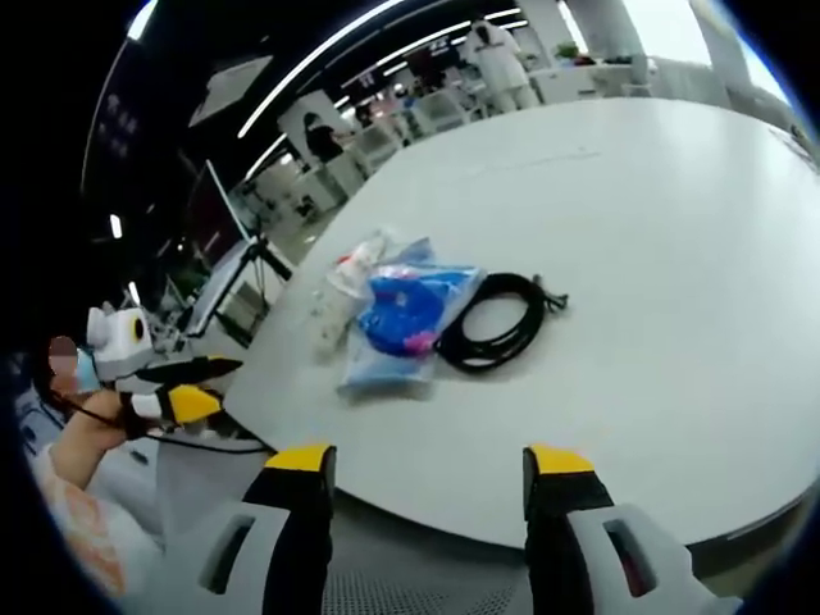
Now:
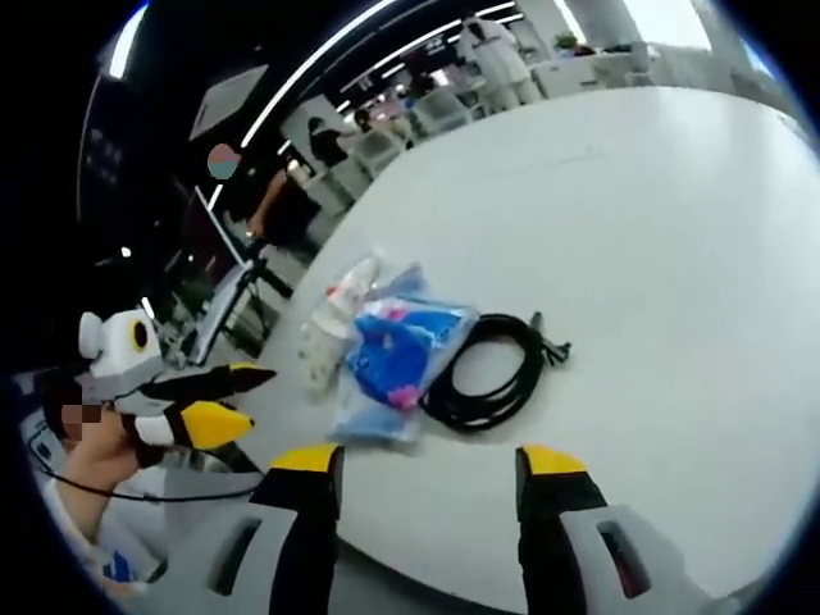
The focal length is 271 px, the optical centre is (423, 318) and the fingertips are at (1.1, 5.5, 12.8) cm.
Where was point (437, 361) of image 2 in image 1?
[450, 310]
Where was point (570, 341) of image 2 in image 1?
[568, 294]
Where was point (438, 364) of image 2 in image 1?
[451, 314]
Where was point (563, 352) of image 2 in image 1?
[562, 301]
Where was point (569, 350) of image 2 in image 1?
[567, 300]
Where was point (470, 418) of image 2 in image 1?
[479, 360]
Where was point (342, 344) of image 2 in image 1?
[354, 304]
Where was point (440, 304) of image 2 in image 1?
[449, 267]
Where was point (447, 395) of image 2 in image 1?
[458, 342]
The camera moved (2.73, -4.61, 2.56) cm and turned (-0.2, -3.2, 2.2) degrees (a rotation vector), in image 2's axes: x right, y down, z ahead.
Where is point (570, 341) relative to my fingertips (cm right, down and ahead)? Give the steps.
Same point in image 1: (568, 294)
Lens distortion: too large to triangulate
Depth ≈ 19.8 cm
Right of the camera ≈ 12.0 cm
Down from the camera ≈ 1.8 cm
Offset = (right, down, depth) - fingertips = (12.0, 1.8, 19.8) - (1.1, 5.5, 12.8) = (10.9, -3.7, 7.0) cm
If I closed now, would that point be between the fingertips? no
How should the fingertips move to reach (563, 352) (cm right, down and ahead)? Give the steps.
Same point in image 1: (562, 301)
Lens distortion: too large to triangulate
Depth ≈ 18.3 cm
Right of the camera ≈ 10.4 cm
Down from the camera ≈ 2.6 cm
Offset = (right, down, depth) - fingertips = (10.4, 2.6, 18.3) - (1.1, 5.5, 12.8) = (9.3, -2.9, 5.5) cm
If I closed now, would that point be between the fingertips? no
